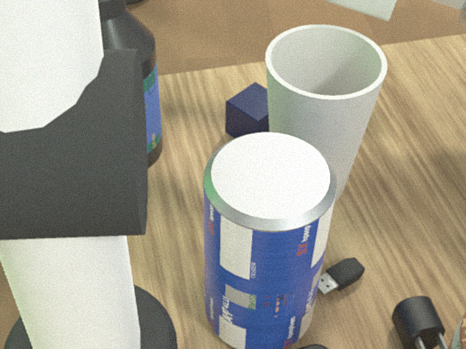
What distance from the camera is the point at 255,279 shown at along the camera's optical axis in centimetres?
35.3

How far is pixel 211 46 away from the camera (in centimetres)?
61.7

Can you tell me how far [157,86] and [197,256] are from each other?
0.119 metres

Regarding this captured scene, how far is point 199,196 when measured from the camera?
0.495 metres

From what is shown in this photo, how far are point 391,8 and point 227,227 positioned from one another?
0.211m

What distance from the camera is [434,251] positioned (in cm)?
46.5

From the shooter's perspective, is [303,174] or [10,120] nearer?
[10,120]

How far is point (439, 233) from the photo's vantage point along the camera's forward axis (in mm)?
476

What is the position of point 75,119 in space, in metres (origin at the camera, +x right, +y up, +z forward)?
(-0.052, 0.018, 0.232)

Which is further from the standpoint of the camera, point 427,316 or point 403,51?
point 403,51

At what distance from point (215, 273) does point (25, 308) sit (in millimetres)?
103

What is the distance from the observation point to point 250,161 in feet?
1.145

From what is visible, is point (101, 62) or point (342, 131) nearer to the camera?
point (101, 62)

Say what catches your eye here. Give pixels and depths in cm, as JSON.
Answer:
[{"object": "can", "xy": [265, 238], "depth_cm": 32.8}, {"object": "cup", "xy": [328, 74], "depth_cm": 47.1}]

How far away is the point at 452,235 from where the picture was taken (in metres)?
0.475

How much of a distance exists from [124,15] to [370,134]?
0.214 meters

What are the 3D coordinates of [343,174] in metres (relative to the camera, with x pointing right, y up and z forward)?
(0.074, 0.000, 0.468)

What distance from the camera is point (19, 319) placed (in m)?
0.386
